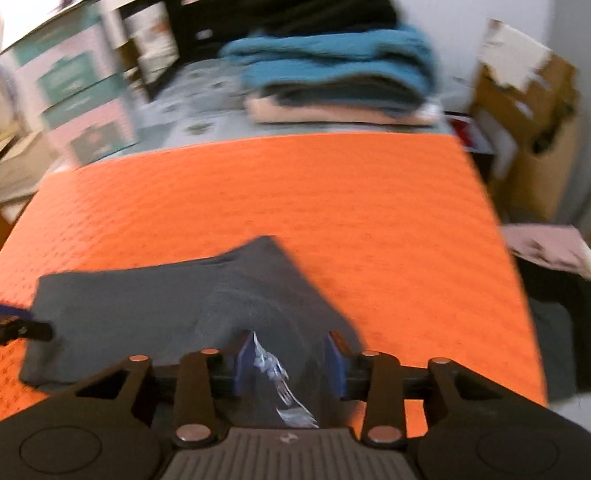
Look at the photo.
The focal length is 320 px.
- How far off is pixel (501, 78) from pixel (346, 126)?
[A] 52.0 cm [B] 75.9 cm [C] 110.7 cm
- B
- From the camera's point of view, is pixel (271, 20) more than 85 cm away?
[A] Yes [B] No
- B
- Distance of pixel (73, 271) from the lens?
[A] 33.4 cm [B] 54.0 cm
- A
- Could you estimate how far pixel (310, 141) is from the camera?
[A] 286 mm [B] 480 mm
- B
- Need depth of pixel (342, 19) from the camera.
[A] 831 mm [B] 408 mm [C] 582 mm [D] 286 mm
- B
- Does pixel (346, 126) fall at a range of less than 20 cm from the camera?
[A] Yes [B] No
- B
